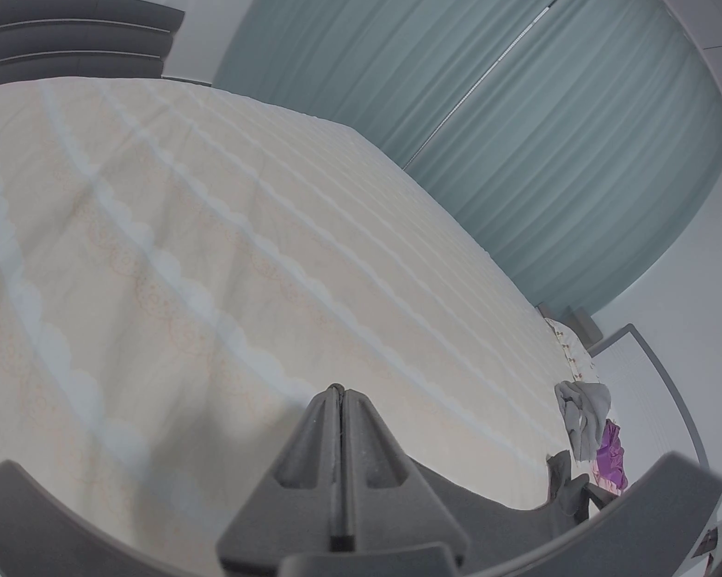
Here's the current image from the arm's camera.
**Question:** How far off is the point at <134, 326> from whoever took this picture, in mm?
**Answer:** I'd say 88 mm.

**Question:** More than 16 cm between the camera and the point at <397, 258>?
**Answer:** Yes.

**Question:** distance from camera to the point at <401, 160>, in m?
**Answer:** Its depth is about 1.314 m.

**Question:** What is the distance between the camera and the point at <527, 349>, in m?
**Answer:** The point at <527, 349> sits about 0.531 m away.

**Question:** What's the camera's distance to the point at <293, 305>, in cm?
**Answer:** I'd say 16.6 cm.

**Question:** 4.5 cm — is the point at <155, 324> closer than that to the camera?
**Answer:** No.

